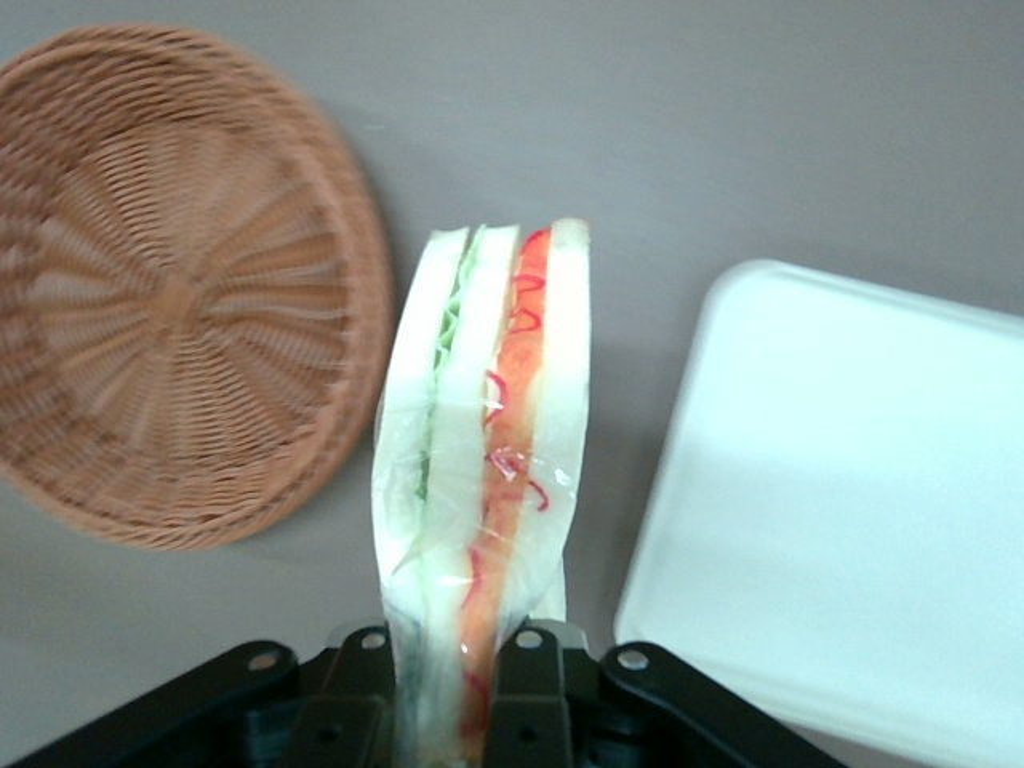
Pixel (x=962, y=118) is 0 mm above the tabletop.
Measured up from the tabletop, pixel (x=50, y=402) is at 21 mm.
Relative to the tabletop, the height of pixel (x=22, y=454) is 46 mm.
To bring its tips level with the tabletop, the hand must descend 228 mm.
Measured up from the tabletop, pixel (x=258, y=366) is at 16 mm.
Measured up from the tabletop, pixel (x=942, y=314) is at 0 mm.
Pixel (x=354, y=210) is 60 mm above the tabletop.
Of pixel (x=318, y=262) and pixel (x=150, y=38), pixel (x=318, y=262) is lower.
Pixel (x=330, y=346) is 17 mm above the tabletop.
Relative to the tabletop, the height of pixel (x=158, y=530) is 55 mm.
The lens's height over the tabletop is 381 mm.
